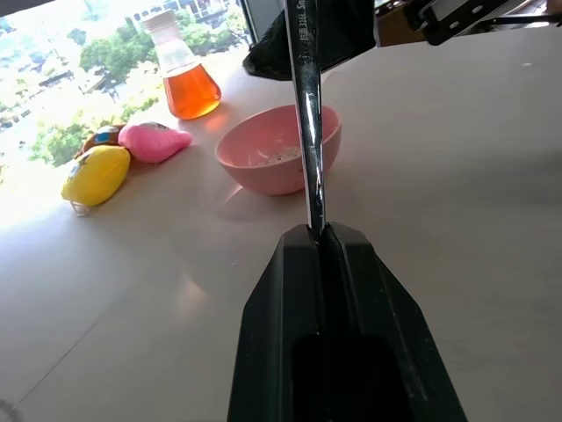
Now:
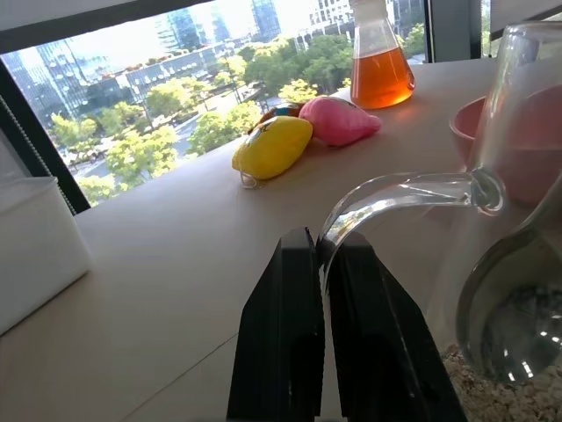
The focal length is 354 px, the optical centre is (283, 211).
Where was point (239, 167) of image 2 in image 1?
[68, 198]
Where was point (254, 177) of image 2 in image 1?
[85, 205]
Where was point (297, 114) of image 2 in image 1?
[116, 139]
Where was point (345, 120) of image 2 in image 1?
[156, 141]
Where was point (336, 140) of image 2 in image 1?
[154, 158]
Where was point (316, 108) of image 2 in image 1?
[129, 135]
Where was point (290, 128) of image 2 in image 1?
[107, 158]
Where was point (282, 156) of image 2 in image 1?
[106, 182]
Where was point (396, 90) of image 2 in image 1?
[204, 103]
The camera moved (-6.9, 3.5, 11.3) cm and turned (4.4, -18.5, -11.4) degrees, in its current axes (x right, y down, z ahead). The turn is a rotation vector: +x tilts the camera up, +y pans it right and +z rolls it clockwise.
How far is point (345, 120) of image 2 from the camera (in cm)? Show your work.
Same point in image 1: (156, 141)
Lens distortion: small
Without the rotation = (156, 141) rotated by (-4.4, 18.5, 11.4) degrees = (288, 161)
Disparity in x = 288 - 345 = -57 px
Pixels from centre = 288 - 283 = 5 px
Depth = (focal length * move right - pixels from centre * move ahead) / disparity = (354 * (-6.9) - 5 * 11.3) / (-57) = (-2442.6 - 56.5) / (-57) = -2499.1 / (-57) = 43.8 cm
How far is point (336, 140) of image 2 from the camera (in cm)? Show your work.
Same point in image 1: (154, 158)
Lens distortion: small
Without the rotation = (154, 158) rotated by (-4.4, 18.5, 11.4) degrees = (283, 176)
Disparity in x = 283 - 336 = -53 px
Pixels from centre = 283 - 283 = 0 px
Depth = (focal length * move right - pixels from centre * move ahead) / disparity = (354 * (-6.9) - 0 * 11.3) / (-53) = (-2442.6 - 0) / (-53) = -2442.6 / (-53) = 46.1 cm
